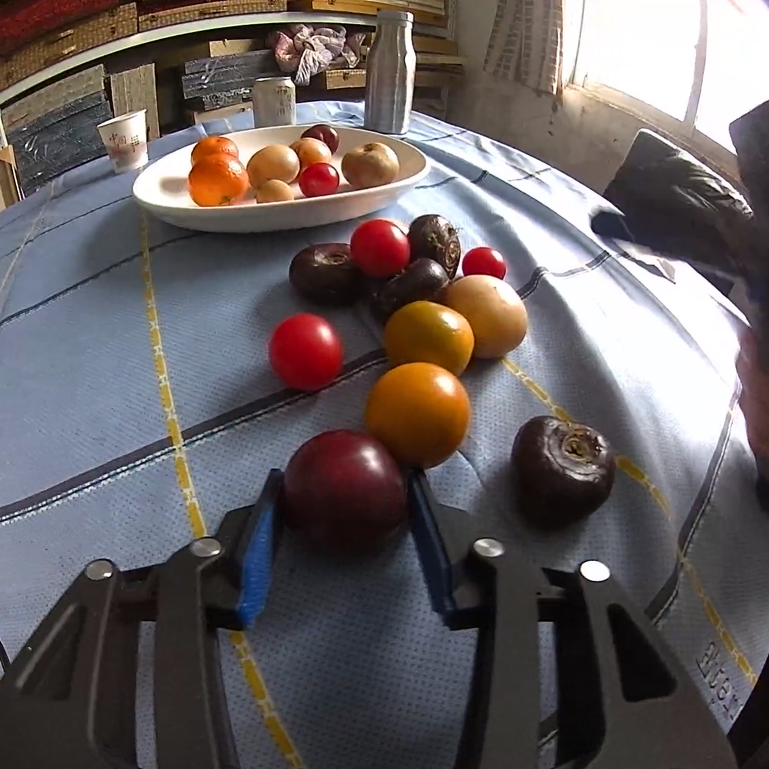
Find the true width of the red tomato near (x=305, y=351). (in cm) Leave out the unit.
3.0
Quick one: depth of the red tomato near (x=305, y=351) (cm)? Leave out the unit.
13.9
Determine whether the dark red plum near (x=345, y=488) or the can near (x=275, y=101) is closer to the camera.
dark red plum
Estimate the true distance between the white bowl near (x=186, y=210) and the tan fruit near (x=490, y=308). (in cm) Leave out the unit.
18.1
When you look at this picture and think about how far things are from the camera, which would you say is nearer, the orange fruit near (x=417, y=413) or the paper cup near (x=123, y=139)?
orange fruit
